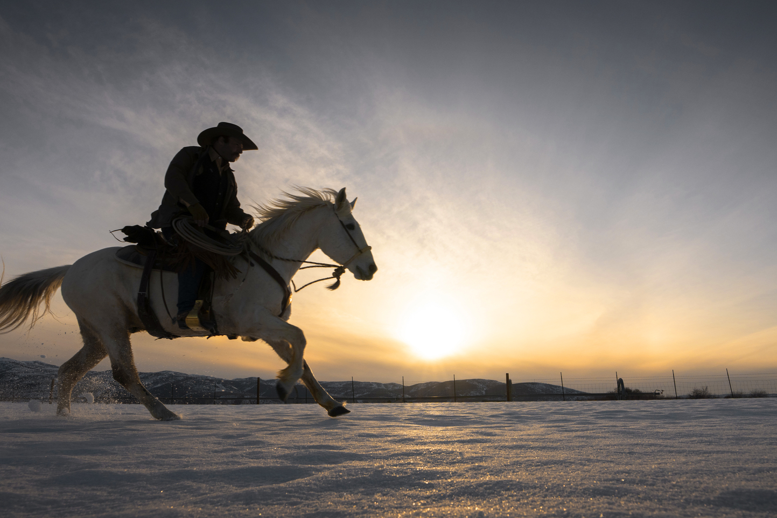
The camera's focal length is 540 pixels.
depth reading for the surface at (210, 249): 3.5m.
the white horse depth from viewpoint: 3.7m.
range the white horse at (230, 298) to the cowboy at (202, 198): 0.8m.
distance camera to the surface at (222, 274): 3.7m.
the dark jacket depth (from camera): 3.8m.
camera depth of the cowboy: 3.9m.
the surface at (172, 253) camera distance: 3.7m.
